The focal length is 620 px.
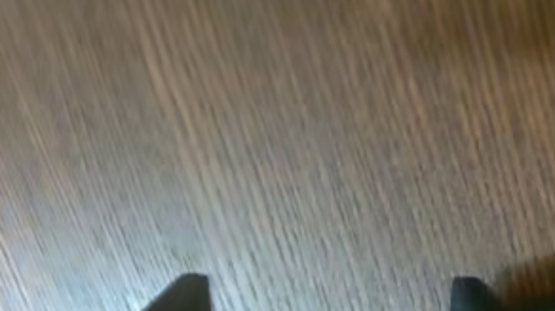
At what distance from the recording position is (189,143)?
154 mm

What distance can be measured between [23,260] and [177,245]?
0.05 m

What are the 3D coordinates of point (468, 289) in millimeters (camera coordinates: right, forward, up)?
(27, 87, -18)

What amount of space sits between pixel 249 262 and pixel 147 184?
0.03m

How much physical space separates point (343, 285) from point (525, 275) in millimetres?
43

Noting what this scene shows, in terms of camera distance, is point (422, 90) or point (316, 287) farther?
point (316, 287)

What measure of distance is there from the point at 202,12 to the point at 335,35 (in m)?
0.03

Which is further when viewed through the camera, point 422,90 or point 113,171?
point 113,171

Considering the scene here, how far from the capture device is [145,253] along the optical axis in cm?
16.7

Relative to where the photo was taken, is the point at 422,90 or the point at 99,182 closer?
the point at 422,90

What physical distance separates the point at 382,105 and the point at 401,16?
20 mm

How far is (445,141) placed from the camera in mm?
135

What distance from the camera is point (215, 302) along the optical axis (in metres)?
0.17

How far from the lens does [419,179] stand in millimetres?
139

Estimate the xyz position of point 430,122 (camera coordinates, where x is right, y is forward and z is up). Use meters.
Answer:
(0.034, 0.135, 0.007)

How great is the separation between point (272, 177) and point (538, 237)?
6.2cm

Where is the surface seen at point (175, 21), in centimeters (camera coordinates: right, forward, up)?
(-2.4, 14.5, 3.2)

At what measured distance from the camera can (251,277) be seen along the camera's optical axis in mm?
160

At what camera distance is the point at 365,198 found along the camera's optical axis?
0.14 m

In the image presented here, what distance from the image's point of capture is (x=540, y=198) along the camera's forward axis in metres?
0.13

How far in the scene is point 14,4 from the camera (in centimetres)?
15.6
